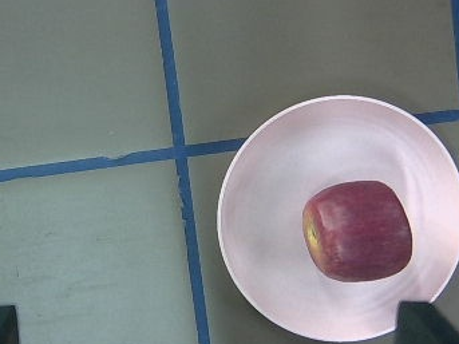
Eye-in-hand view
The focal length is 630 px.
Query: How far does the arm still need to advance before the fingertips are even with the apple at pixel x=360, y=232? Measure in cm.
Result: 28.0 cm
Query: What's the approach distance from the fingertips to the plate at pixel x=284, y=277? Measure in cm.
Result: 34.3 cm
Query: I'm aiming for the apple at pixel x=360, y=232: left or right from here?
Result: right
